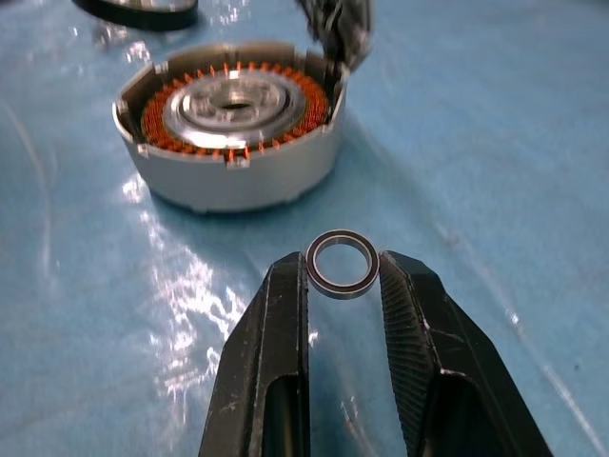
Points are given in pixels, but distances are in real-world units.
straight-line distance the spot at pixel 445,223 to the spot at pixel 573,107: 12.6cm
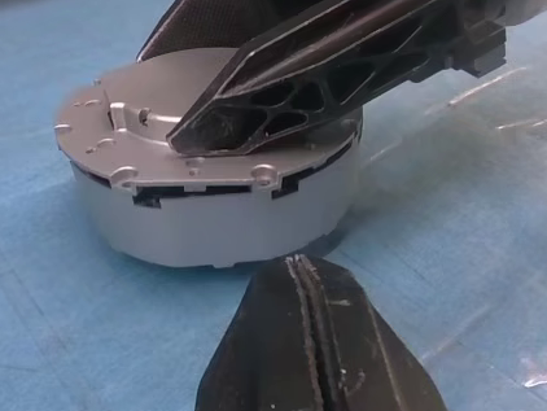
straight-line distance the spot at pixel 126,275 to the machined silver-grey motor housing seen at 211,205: 4.6cm
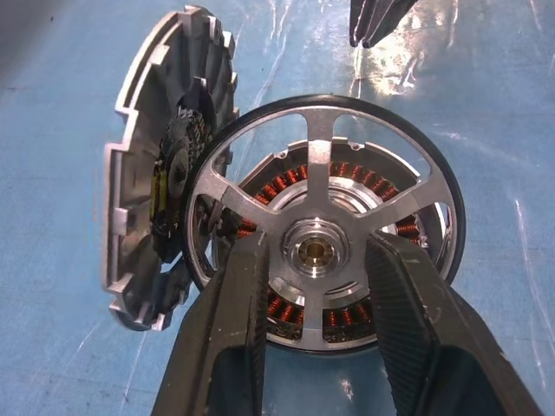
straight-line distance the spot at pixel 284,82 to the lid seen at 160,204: 16.5cm
